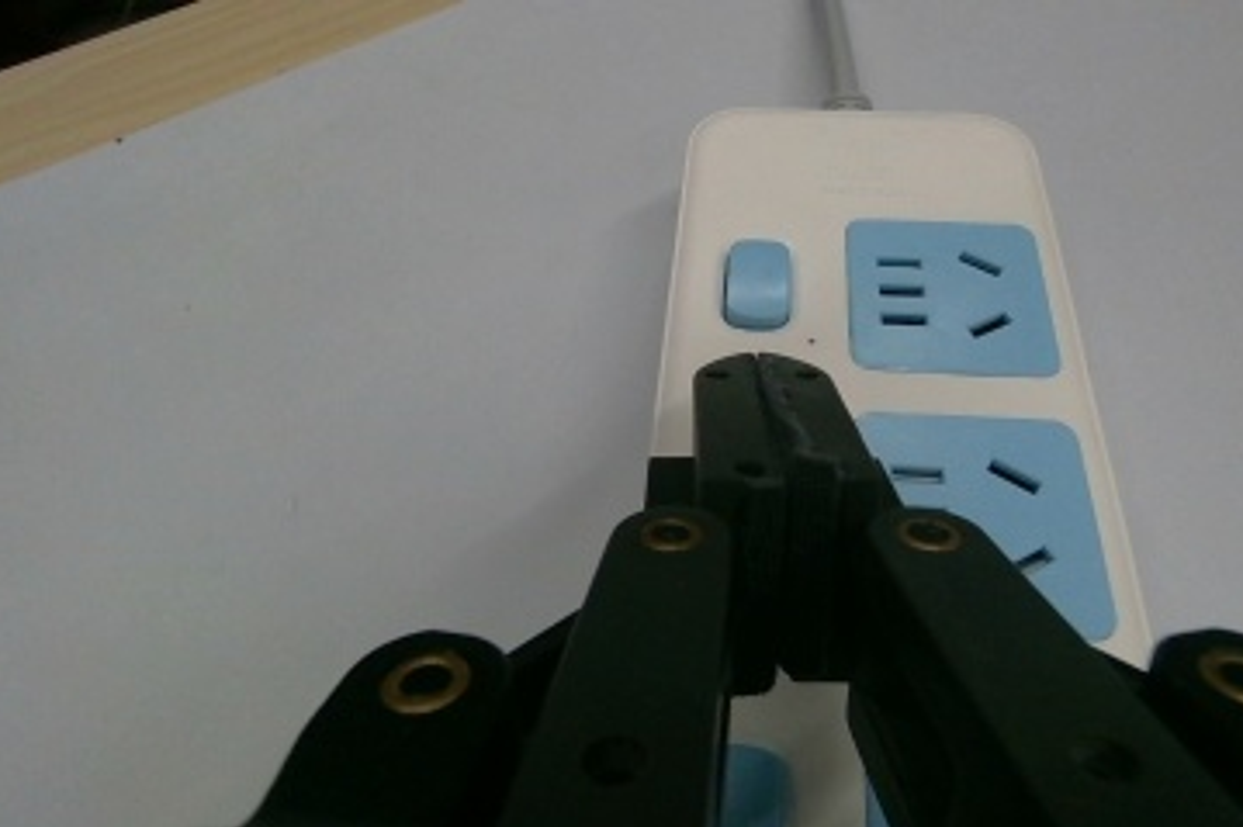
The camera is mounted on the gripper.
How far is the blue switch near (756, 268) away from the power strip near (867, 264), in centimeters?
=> 2.0
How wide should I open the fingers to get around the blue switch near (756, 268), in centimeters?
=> 1.1
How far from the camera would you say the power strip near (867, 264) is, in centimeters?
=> 13.5
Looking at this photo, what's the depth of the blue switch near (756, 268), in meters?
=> 0.132
